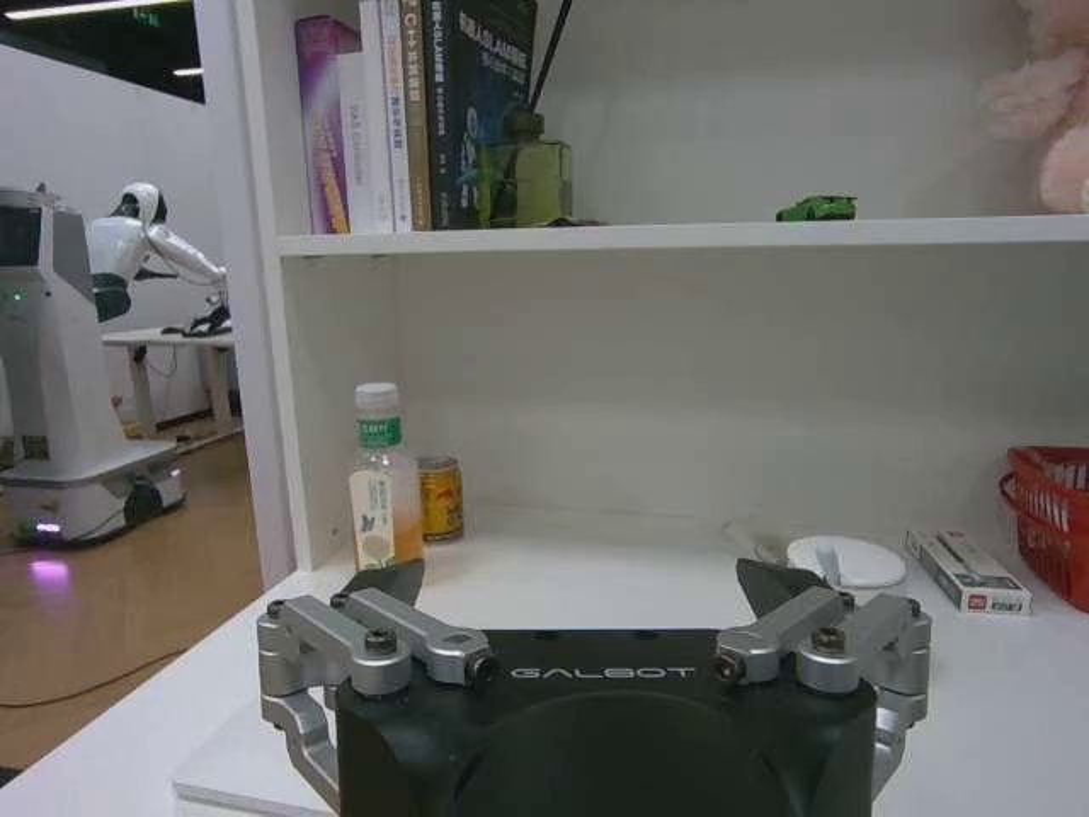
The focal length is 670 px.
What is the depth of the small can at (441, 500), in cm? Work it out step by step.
Real span ≈ 9.6 cm
Opposite edges: (438, 457), (445, 540)
Span in the image = √((445 − 438)² + (540 − 457)²) = 83 px
Distance = focal length × real span ÷ span in the image = 670 × 9.6 ÷ 83 = 77.5 cm
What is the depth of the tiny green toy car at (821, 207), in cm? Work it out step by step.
Real span ≈ 6.9 cm
Opposite edges: (779, 209), (856, 207)
Span in the image = √((856 − 779)² + (209 − 207)²) = 77 px
Distance = focal length × real span ÷ span in the image = 670 × 6.9 ÷ 77 = 60.0 cm
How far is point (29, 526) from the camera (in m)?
2.566
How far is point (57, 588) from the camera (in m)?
2.281
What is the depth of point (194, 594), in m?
2.221
